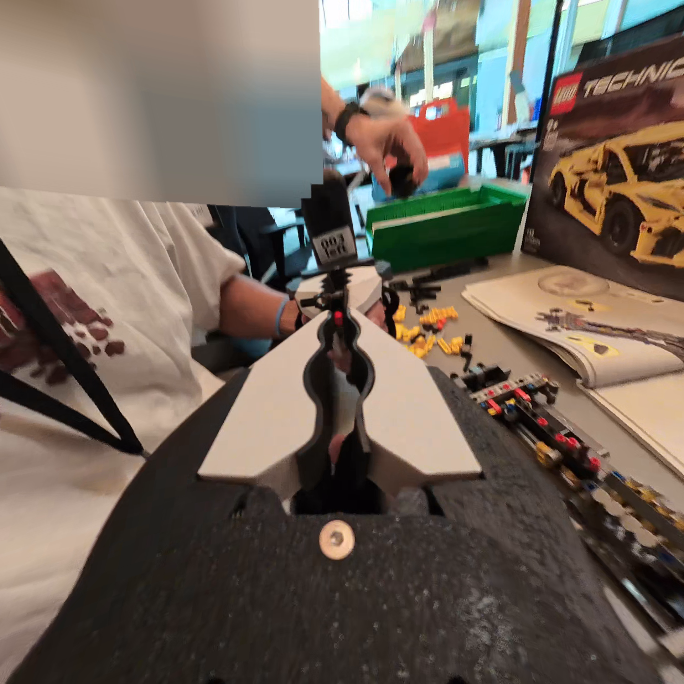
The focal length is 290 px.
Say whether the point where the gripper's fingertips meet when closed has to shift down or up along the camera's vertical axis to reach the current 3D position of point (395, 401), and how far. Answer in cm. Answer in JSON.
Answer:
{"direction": "down", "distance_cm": 3.2}

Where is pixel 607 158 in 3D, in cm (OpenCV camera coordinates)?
(35.3, -24.4, 38.2)

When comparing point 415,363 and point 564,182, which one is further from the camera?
point 564,182

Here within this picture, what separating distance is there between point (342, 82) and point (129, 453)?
20.501 ft

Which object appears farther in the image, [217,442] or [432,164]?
[432,164]

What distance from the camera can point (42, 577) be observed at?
0.496 feet

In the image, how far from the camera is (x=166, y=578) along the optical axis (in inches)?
1.78

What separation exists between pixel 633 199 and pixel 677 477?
348 millimetres

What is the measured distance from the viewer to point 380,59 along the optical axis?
186.37 inches

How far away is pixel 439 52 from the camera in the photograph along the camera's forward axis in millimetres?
4707

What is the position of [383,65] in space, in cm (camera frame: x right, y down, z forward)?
(69.6, -459.6, 477.4)

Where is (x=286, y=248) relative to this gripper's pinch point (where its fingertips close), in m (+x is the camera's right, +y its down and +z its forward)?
(-0.605, -0.997, 2.966)

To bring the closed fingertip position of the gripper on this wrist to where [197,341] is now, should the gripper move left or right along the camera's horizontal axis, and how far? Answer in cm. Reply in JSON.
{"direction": "left", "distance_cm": 27.9}

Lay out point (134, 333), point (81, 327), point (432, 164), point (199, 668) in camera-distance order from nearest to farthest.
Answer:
point (199, 668) → point (81, 327) → point (134, 333) → point (432, 164)

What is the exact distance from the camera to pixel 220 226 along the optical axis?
31.89 inches

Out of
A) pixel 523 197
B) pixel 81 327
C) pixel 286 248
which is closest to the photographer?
pixel 81 327

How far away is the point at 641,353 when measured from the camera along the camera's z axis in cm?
26.9

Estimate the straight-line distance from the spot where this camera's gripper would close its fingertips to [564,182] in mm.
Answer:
511

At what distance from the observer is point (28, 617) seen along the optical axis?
0.141 metres

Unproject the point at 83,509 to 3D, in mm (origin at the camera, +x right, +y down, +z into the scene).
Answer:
(-167, 108, 185)

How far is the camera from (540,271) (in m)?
0.486

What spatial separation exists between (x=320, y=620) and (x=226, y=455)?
3.8 centimetres

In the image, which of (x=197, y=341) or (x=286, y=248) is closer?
(x=197, y=341)

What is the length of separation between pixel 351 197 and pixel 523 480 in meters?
1.660

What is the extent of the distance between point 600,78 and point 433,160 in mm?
920

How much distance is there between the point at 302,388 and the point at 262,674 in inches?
2.28

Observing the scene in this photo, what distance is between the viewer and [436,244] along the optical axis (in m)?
0.561
